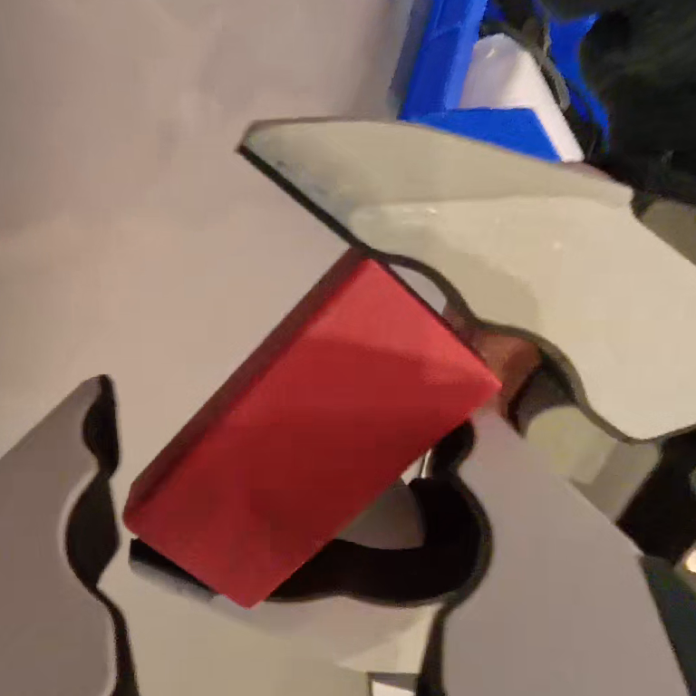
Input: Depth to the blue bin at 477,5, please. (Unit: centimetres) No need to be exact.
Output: 51 cm
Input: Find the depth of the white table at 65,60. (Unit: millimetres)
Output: 333 mm
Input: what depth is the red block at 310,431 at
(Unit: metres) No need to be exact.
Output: 0.12 m
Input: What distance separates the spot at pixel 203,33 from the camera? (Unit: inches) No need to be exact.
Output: 16 in
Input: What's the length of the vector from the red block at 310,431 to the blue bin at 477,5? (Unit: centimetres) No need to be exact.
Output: 45 cm
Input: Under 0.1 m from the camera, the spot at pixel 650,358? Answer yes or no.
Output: no
